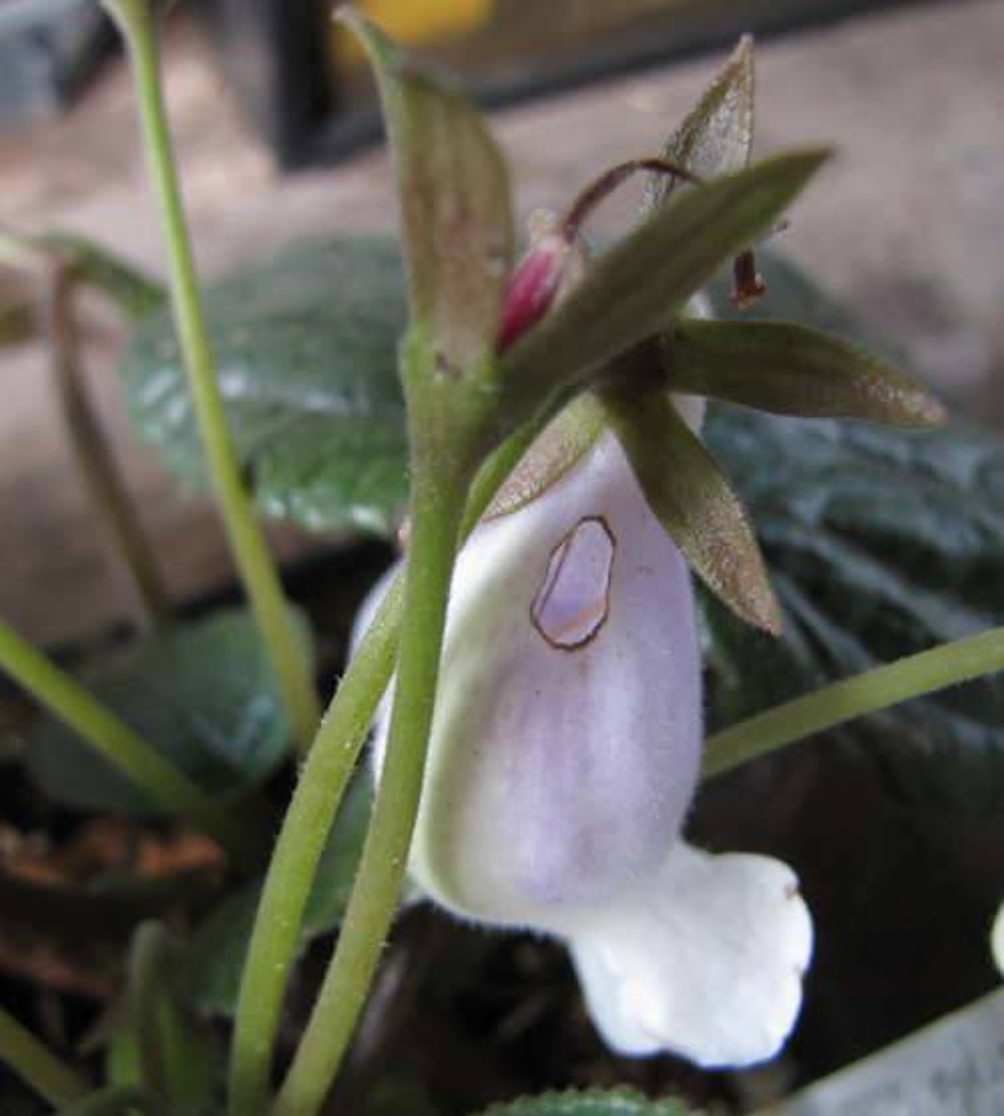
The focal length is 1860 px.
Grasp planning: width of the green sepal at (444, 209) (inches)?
0.2 inches.
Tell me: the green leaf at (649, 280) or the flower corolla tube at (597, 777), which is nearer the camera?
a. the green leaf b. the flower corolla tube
a. the green leaf
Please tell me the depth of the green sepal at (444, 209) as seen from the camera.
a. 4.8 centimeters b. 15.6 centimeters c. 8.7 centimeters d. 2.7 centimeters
c. 8.7 centimeters
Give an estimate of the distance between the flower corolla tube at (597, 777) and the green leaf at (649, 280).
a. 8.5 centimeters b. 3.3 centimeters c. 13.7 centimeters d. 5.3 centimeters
b. 3.3 centimeters
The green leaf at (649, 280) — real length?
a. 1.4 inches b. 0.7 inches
b. 0.7 inches
